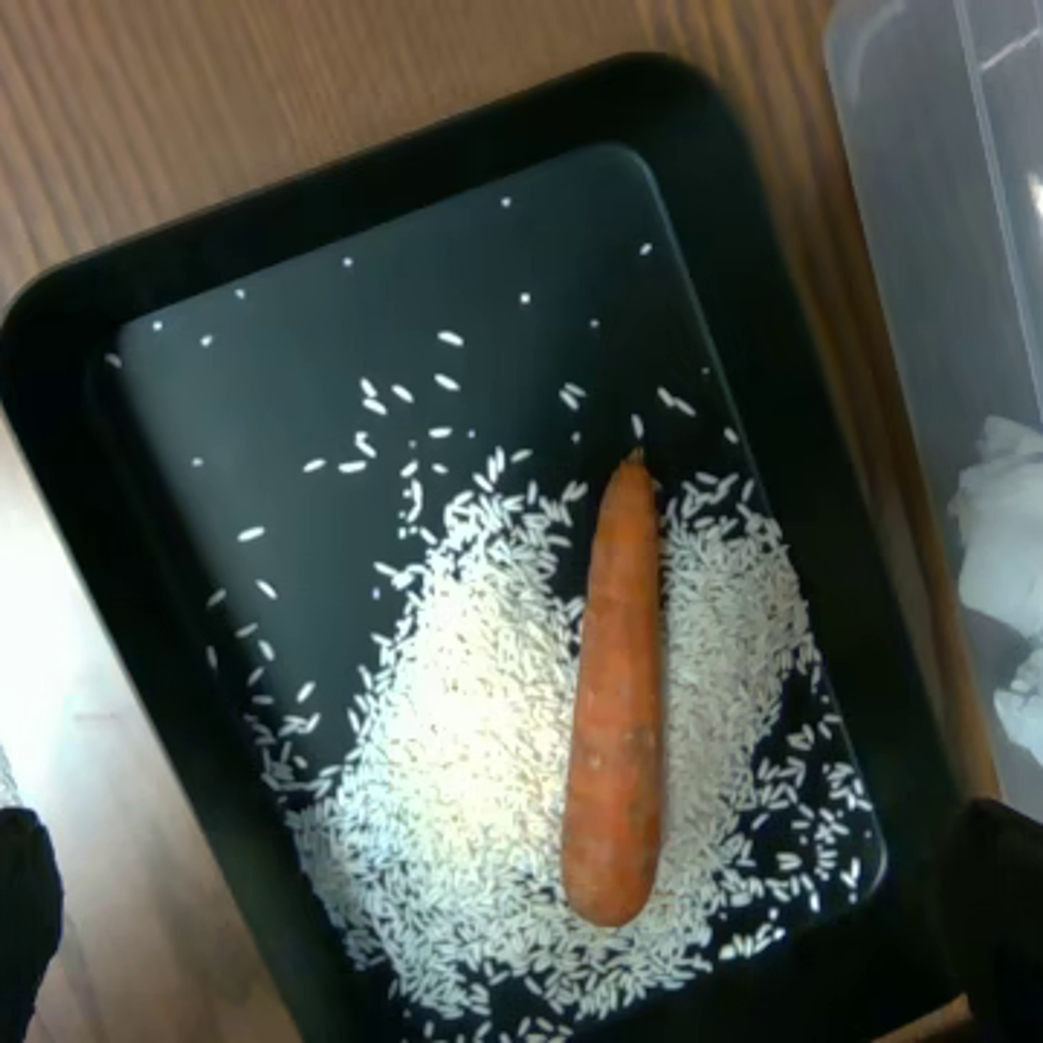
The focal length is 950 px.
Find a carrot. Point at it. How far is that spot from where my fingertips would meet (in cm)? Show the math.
Where the fingertips would meet: pixel (478, 856), depth ≈ 9.5 cm
Carrot: pixel (612, 786), depth ≈ 25.5 cm
Forward = object depth − fingertip depth = 25.5 − 9.5 = 16.0 cm
Right of the fingertips ≈ 3.5 cm
Down from the fingertips ≈ 3.8 cm
Straight-line distance = √(forward² + right² + down²) = √(16.0² + 3.5² + 3.8²) = 16.8 cm
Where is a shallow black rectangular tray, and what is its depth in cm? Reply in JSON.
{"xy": [633, 114], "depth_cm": 25.0}
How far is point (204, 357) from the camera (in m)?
0.254
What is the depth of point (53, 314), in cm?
22.5
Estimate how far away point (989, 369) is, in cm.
28.0
